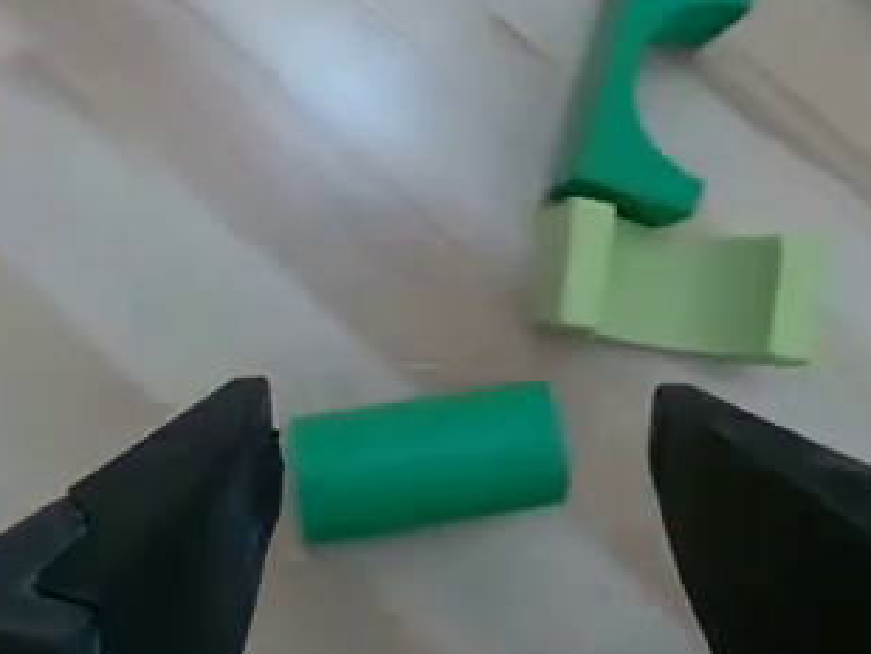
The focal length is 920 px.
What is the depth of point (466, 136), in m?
0.237
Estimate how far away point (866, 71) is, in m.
0.246
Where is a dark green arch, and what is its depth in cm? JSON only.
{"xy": [615, 94], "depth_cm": 21.1}
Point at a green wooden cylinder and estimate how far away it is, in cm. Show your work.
Pixel: (427, 463)
Endpoints: (417, 397), (438, 522)
Span in pixels = sqrt((438 - 417)^2 + (522 - 397)^2) = 127 px
Actual span: about 2.8 cm
Distance = focal length * actual span / span in pixels = 920 * 2.8 / 127 = 20.3 cm
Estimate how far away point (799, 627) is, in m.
0.074
